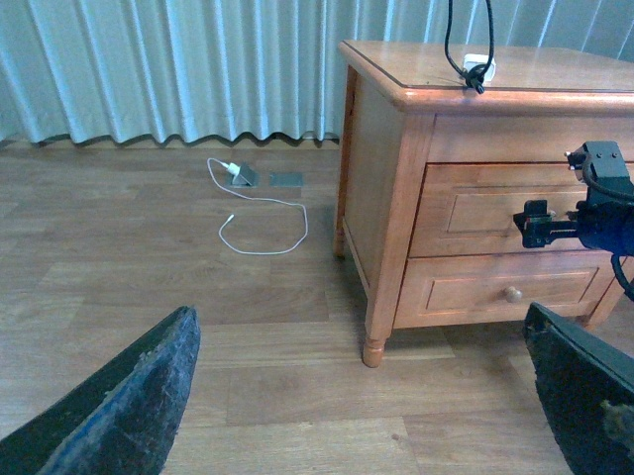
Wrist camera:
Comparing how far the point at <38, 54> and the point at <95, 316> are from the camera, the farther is the point at <38, 54>.
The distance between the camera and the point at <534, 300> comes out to 67.8 cm.
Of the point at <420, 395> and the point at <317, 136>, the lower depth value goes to the point at <420, 395>.
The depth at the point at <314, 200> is 130.1 cm.
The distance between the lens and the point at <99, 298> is 87.9 cm.
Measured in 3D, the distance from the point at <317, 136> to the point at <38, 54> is 106.7 cm.
